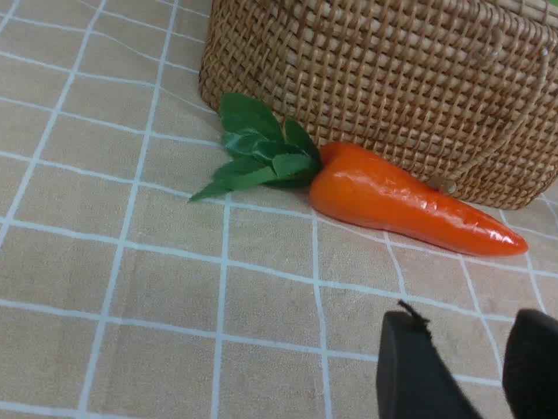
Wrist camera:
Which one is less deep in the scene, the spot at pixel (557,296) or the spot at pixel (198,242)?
spot at pixel (198,242)
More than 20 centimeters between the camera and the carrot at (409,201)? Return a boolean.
True
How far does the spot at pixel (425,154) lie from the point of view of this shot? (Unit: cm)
31.2
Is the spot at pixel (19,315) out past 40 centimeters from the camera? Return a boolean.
False
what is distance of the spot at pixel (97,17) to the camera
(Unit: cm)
36.4
